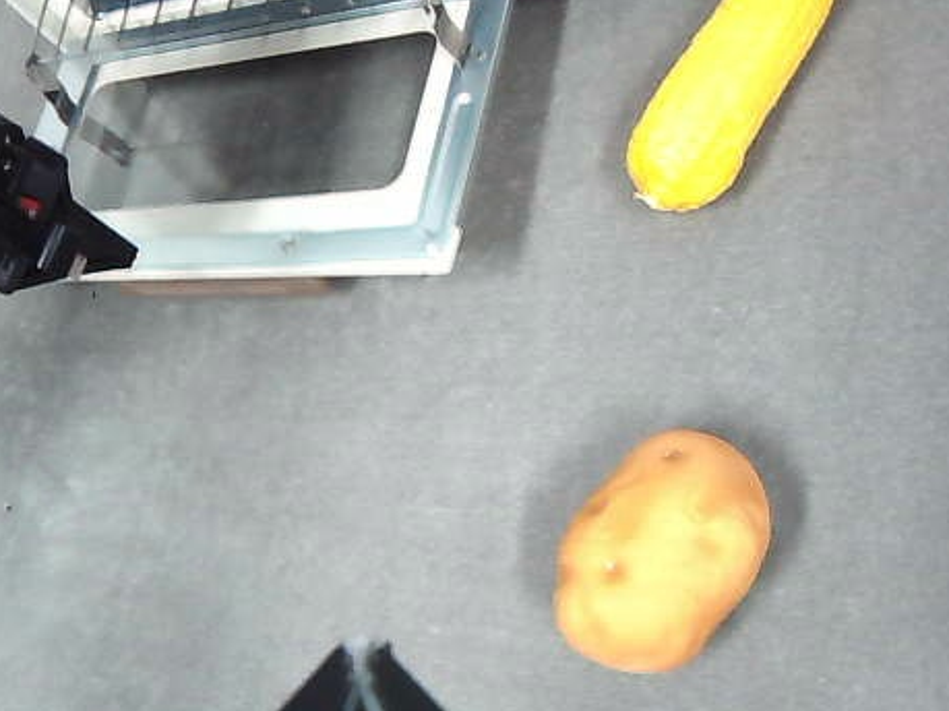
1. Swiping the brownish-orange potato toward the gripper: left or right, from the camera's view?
left
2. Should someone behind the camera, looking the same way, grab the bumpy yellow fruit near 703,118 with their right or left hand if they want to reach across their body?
left
